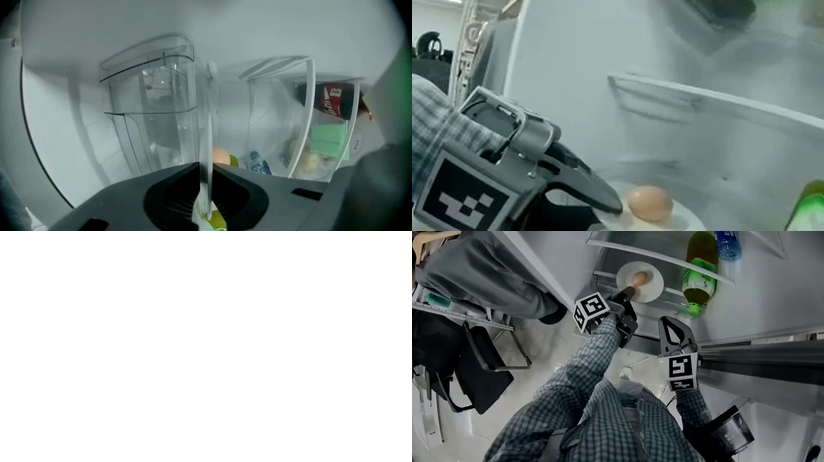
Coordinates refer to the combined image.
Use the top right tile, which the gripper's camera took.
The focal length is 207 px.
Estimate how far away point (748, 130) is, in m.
0.427
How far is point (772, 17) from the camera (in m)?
0.370
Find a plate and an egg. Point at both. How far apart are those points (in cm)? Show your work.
Plate: at (681, 228), depth ≈ 24.0 cm
Egg: at (649, 205), depth ≈ 23.3 cm
Difference across the image ≈ 5.1 cm
Depth difference = 24.0 - 23.3 = 0.7 cm
Total distance = √(difference across the image² + depth difference²) = √(5.1² + 0.7²) = 5.1 cm
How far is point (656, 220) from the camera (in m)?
0.238
